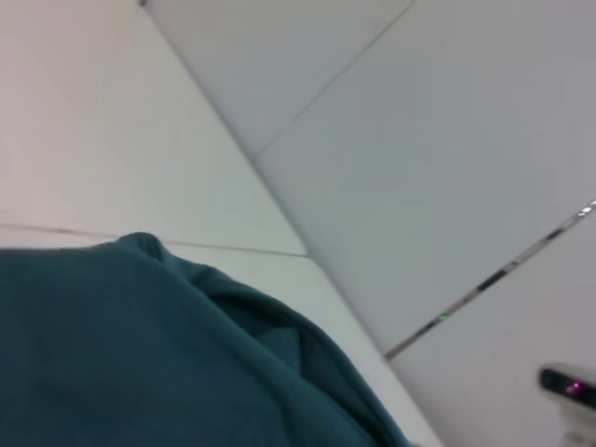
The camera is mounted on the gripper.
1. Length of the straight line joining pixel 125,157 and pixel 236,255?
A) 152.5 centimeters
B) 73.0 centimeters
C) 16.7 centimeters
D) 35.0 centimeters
C
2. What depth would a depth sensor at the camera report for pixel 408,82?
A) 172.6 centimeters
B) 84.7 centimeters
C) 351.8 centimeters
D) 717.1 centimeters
B
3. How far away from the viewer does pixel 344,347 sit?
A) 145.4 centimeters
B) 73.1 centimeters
B
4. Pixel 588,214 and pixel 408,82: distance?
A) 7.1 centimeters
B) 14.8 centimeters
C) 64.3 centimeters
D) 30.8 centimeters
D
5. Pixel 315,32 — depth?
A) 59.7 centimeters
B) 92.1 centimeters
B
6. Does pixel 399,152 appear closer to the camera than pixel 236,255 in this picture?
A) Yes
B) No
B
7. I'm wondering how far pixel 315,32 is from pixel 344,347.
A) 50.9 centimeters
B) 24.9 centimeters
A
